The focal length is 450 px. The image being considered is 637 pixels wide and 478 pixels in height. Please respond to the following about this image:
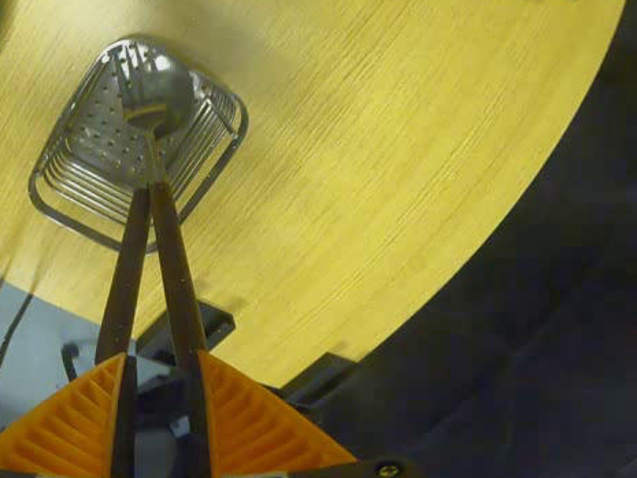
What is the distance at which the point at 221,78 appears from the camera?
0.269 metres

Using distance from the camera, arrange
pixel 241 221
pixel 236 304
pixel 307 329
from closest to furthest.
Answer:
pixel 241 221 < pixel 236 304 < pixel 307 329

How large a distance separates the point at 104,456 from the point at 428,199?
1.113 ft

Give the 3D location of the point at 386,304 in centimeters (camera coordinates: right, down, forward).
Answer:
(6.9, 7.1, 42.7)

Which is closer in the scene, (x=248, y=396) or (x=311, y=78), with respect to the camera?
(x=248, y=396)

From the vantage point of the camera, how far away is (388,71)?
307 millimetres

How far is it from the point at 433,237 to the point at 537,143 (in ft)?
0.489

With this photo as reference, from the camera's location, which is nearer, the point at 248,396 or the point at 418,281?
the point at 248,396

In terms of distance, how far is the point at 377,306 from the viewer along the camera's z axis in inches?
16.72

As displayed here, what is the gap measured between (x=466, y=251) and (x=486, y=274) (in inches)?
1.91

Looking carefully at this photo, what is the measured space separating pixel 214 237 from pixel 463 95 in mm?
239

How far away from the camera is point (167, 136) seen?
274mm

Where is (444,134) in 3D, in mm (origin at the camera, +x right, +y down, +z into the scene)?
(108, -91, 352)

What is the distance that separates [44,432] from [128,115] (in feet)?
0.757

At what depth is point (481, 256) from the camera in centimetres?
43.6

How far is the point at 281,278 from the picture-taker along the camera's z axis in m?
0.371

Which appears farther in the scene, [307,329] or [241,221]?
[307,329]

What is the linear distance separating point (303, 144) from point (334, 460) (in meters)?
0.258

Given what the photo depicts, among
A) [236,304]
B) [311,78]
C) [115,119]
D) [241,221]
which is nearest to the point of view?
[115,119]

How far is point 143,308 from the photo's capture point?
358 mm

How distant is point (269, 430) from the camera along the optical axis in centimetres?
10.2

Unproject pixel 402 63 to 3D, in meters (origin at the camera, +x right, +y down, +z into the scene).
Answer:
(0.071, -0.141, 0.308)

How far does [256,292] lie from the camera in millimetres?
372
